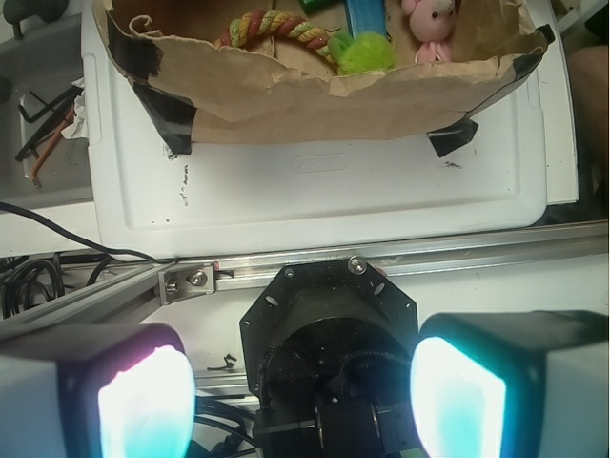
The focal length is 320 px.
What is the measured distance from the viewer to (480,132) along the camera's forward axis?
0.256 metres

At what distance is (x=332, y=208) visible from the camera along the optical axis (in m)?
0.257

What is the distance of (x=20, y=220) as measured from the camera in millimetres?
265

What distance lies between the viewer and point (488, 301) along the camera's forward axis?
0.253 metres

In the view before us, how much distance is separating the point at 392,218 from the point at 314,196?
0.066 metres

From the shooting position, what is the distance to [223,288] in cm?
25.4

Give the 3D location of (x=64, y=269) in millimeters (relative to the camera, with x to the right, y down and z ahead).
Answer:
(-196, 32, 263)

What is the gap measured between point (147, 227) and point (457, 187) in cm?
25.9

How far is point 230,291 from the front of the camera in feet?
0.848

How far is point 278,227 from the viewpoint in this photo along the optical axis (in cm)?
25.7

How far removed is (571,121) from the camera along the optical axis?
25.4 centimetres

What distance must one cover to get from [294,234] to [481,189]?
0.523 ft

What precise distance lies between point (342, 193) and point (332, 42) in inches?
4.78

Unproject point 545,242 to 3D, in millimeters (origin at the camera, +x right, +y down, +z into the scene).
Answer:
(216, 8, 251)

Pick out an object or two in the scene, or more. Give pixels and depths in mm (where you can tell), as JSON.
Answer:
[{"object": "green block", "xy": [319, 5]}, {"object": "metal rail", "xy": [381, 259], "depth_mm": 255}]
